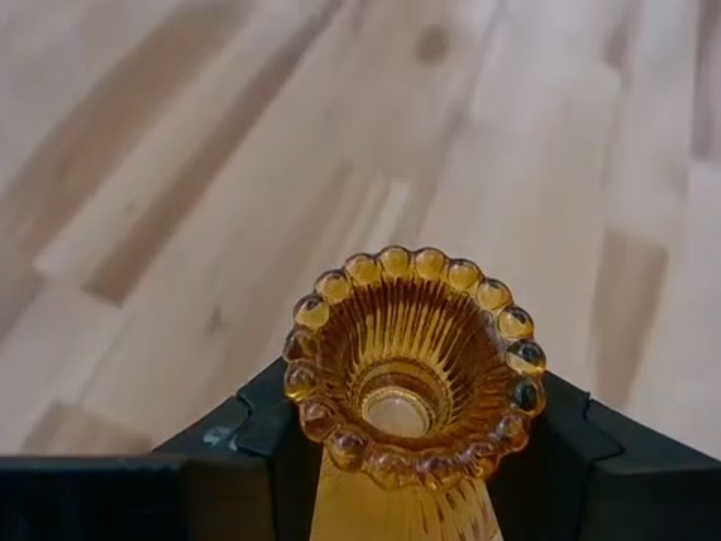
the point at (227, 251) camera depth:
214 mm
3D distance between the point at (284, 110) and the point at (326, 295):
205 mm
camera depth of the point at (284, 110):
262 mm
the point at (304, 196) camera depth:
235 mm
